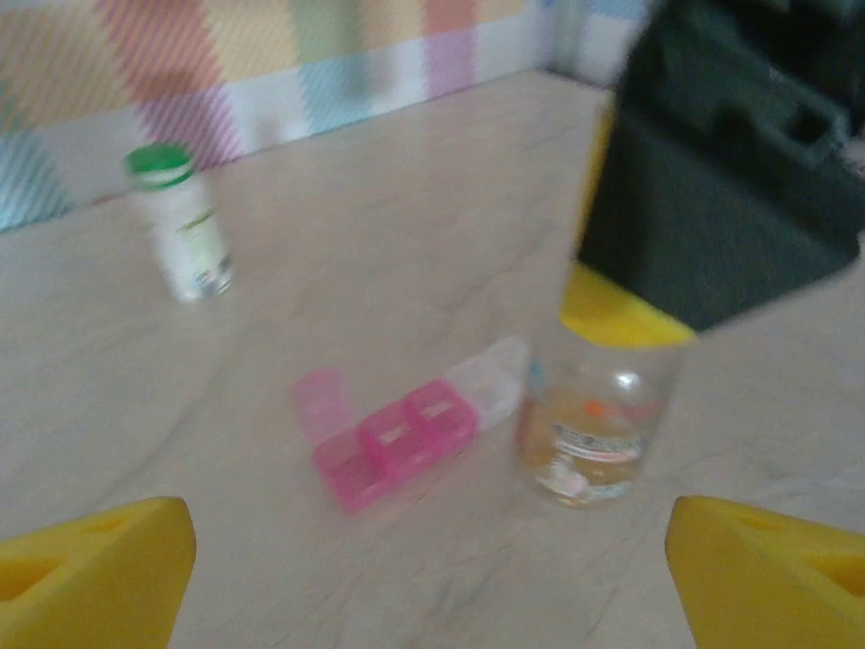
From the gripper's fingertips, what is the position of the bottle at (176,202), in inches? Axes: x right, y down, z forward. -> -6.5, -4.6, 10.1
